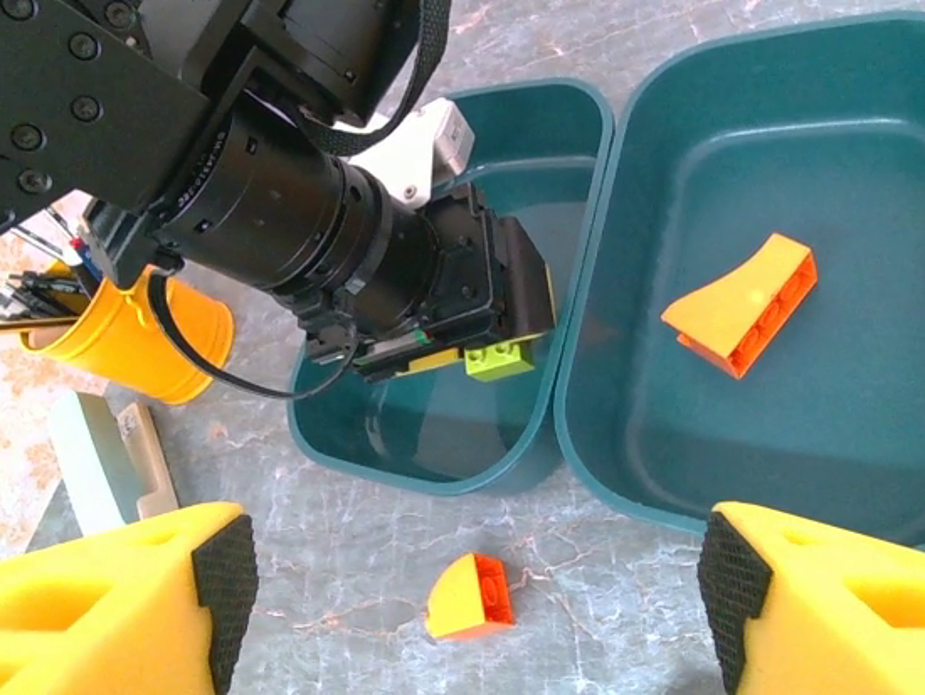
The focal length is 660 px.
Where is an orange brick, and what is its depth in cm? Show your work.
Location: (742, 303)
Edge pixels: (697, 352), (789, 239)
Apparent size = √((789 − 697)² + (352 − 239)²) = 146 px
Real size ≈ 6.8 cm
Distance from the camera = focal length × real size ÷ apparent size = 660 × 6.8 ÷ 146 = 30.7 cm
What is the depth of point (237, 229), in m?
0.201
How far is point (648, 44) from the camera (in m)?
0.454
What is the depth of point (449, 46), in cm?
56.7
